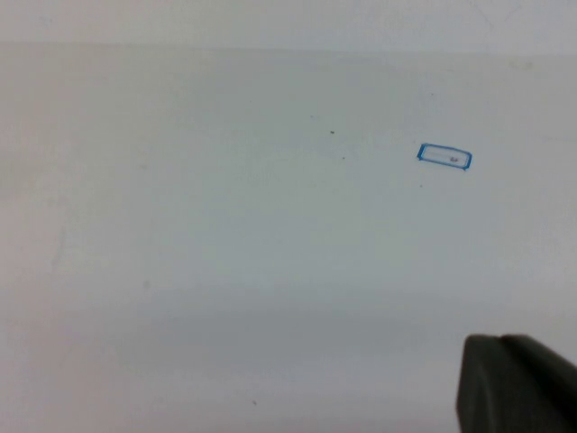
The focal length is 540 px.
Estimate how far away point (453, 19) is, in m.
0.49
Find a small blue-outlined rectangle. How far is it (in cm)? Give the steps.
Location: (444, 158)
Edge pixels: (419, 149), (471, 162)
Size in pixels = sqrt((471 - 419)^2 + (162 - 149)^2) = 54 px
Physical size: about 3.7 cm
Distance from the camera = focal length * physical size / size in pixels = 540 * 3.7 / 54 = 37.0 cm
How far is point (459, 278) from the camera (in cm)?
31.3
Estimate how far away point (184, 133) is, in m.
0.40
